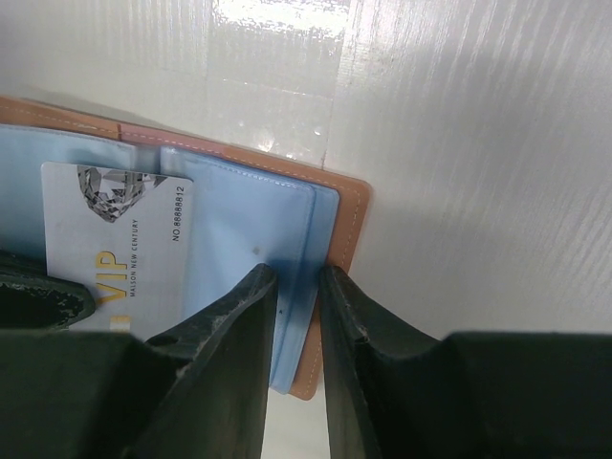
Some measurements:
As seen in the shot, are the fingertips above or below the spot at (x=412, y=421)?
above
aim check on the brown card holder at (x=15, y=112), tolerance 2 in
no
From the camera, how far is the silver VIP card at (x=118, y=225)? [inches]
roughly 5.9 in
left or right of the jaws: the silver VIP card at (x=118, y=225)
left
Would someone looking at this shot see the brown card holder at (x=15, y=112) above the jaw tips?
yes
